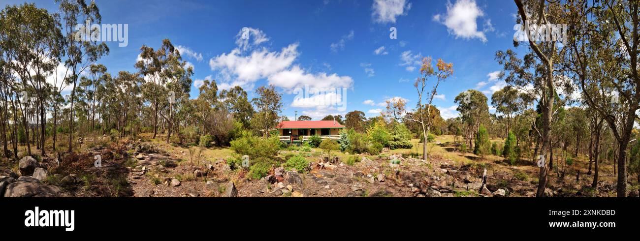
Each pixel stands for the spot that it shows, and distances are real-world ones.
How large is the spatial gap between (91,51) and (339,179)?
1675cm

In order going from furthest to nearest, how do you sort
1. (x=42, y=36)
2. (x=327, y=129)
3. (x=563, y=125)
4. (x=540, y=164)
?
1. (x=327, y=129)
2. (x=563, y=125)
3. (x=42, y=36)
4. (x=540, y=164)

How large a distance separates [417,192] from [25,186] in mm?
10666

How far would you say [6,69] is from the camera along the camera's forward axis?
10.4 meters

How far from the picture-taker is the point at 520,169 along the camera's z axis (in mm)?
13383

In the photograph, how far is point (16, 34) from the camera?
9461mm

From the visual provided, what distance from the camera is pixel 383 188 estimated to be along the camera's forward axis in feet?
24.2

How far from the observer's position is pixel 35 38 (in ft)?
32.9

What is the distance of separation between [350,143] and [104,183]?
1580 centimetres

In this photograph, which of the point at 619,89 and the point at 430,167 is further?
the point at 430,167

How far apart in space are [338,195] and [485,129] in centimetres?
1911

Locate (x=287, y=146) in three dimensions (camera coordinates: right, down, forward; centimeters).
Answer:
(-350, 276, 2156)

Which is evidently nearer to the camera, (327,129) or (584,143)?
(584,143)

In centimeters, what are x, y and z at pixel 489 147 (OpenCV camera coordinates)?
(1581, 255, 1880)

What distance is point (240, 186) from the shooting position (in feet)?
24.5

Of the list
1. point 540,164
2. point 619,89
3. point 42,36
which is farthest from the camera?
point 42,36

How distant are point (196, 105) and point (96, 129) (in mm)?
13999

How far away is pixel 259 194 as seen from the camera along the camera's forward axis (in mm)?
6867

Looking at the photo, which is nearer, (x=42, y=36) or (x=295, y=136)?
(x=42, y=36)

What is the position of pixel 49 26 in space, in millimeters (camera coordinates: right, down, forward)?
(-13716, -4764, 10242)

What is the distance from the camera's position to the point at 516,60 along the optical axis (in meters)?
10.8

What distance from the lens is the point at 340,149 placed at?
19328 millimetres

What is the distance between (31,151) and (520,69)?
28.9 metres
